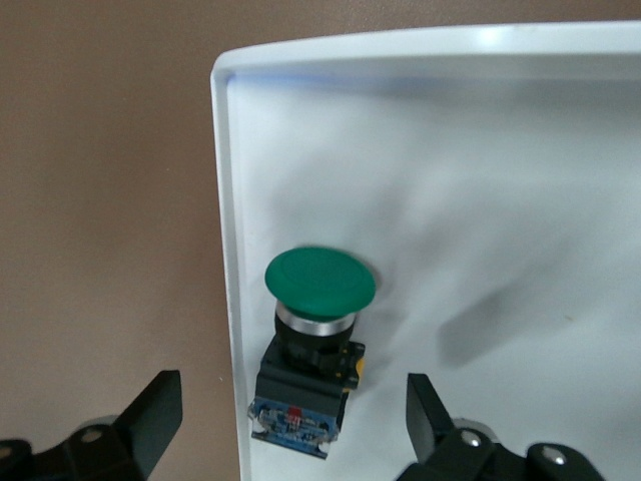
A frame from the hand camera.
What move in the gripper's own frame would carry the fingertips to the round cap, in cm?
right by 1.1, up by 3.6, forward by 3.3
